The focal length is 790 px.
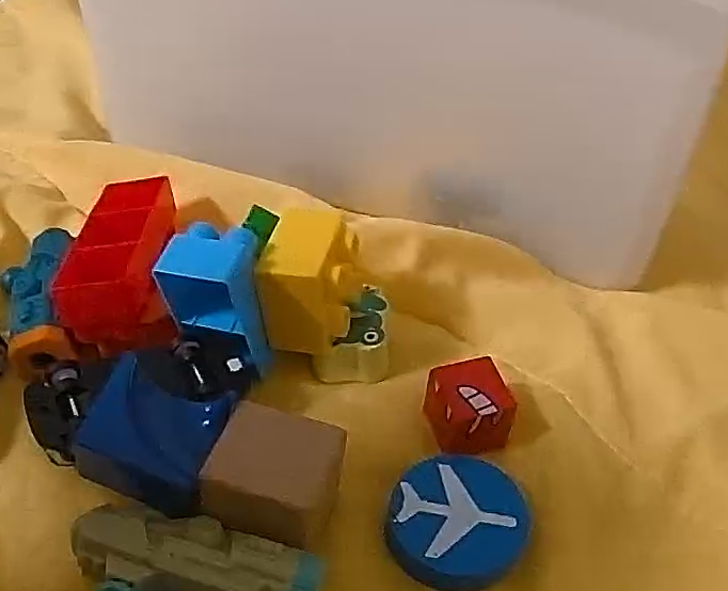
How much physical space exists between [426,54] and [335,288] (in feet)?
0.297

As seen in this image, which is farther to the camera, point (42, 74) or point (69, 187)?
point (42, 74)

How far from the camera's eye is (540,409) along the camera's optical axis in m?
0.231

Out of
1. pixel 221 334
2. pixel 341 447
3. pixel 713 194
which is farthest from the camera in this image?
pixel 713 194

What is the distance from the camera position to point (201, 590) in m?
0.165

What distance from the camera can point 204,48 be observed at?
0.281 metres

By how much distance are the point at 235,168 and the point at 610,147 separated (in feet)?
0.475

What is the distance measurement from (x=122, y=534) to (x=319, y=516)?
47 mm

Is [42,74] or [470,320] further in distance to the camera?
[42,74]

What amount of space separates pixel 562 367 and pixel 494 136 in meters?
0.080

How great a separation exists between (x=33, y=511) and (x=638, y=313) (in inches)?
8.28

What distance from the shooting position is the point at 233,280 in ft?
0.681

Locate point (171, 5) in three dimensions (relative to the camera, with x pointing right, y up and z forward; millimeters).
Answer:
(-64, 107, 271)

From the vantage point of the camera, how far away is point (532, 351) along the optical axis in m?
0.252

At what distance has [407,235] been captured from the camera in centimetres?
27.1

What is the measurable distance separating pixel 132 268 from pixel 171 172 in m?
0.080

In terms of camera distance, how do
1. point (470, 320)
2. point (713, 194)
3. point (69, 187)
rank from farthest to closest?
point (713, 194), point (69, 187), point (470, 320)

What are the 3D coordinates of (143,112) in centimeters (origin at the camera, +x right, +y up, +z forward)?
(-8.6, 7.7, 31.3)

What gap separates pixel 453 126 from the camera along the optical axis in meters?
0.270

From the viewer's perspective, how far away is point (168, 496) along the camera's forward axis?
178mm

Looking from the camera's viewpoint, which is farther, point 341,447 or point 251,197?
point 251,197

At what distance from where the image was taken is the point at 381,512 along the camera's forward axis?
20.5cm

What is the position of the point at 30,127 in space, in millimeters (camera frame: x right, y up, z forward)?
(-148, 83, 340)
